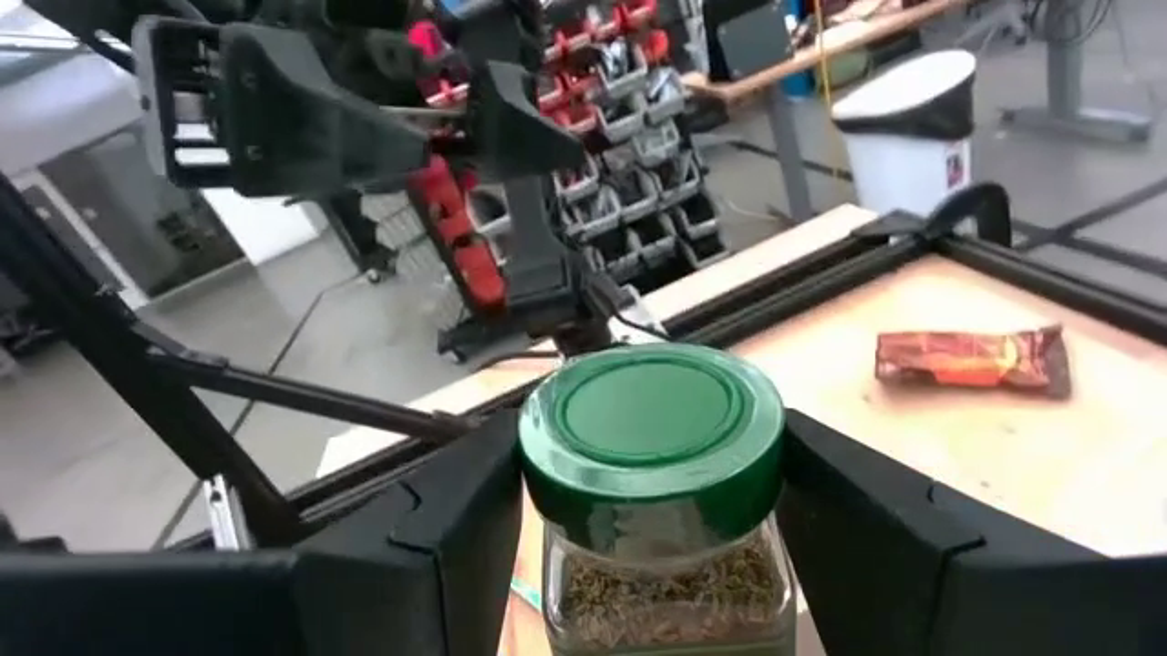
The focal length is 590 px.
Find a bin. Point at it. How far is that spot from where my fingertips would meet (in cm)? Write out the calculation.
Where the fingertips would meet: at (644, 432), depth ≈ 10.9 cm
Bin: at (901, 119), depth ≈ 176.7 cm
Forward = object depth - fingertip depth = 176.7 - 10.9 = 165.8 cm
Right of the fingertips ≈ 94.2 cm
Down from the fingertips ≈ -66.1 cm
Distance = √(forward² + right² + down²) = √(165.8² + 94.2² + (-66.1)²) = 201.8 cm
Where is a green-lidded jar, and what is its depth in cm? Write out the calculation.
Pixel: (650, 425)
Edge pixels: (541, 510), (776, 495)
Span in pixels = √((776 - 541)² + (510 - 495)²) = 235 px
Real span ≈ 3.5 cm
Distance from the camera = focal length × real span / span in pixels = 590 × 3.5 / 235 = 8.8 cm
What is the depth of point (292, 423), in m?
2.816
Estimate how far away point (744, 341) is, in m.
0.596
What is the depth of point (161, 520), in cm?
245.1
